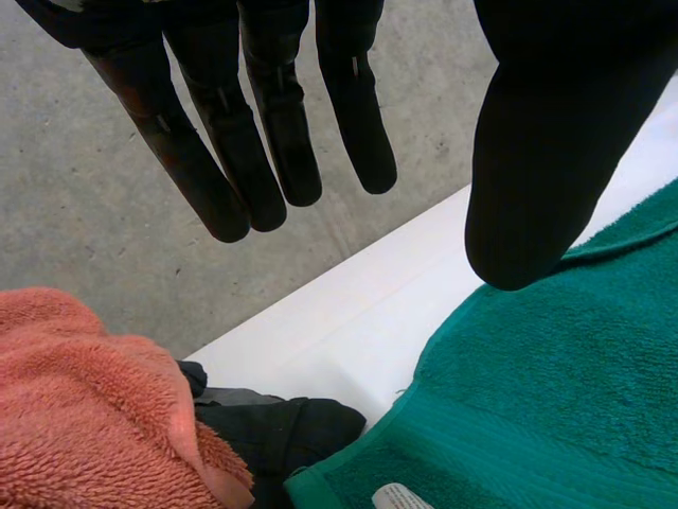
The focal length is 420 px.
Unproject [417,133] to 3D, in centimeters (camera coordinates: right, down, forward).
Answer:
(11.6, -18.7, 62.0)

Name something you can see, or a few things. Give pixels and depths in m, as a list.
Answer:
- dark garment (286, 429): 0.233 m
- orange cloth (85, 403): 0.157 m

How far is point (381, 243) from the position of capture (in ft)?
1.94

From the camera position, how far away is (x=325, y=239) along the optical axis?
57.8cm

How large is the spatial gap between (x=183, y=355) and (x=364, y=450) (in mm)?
369

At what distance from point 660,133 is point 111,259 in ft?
2.19

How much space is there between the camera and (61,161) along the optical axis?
1.459 feet

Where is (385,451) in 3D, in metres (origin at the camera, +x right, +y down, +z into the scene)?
(0.023, 0.098, 0.211)

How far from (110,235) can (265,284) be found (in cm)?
19.1

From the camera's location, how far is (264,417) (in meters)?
0.24

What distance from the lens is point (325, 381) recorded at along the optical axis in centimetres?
37.9

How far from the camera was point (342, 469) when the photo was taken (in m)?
0.20

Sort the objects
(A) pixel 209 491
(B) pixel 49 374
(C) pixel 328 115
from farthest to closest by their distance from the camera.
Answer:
(C) pixel 328 115 → (B) pixel 49 374 → (A) pixel 209 491

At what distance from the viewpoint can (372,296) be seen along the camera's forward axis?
478 mm

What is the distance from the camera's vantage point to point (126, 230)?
0.48 meters

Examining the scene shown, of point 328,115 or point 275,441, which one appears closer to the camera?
point 275,441

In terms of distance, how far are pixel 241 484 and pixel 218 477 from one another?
0.041ft

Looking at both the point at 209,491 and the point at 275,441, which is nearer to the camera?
the point at 209,491
